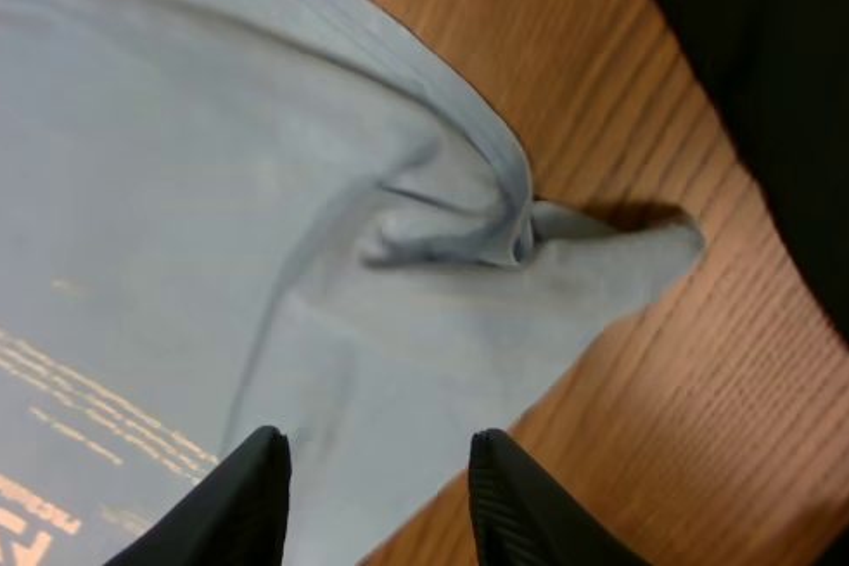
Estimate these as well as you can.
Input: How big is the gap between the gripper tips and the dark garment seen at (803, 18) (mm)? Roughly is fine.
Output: 209 millimetres.
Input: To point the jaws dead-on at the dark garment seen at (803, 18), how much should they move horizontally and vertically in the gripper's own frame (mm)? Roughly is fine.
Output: Right 145 millimetres, up 65 millimetres.
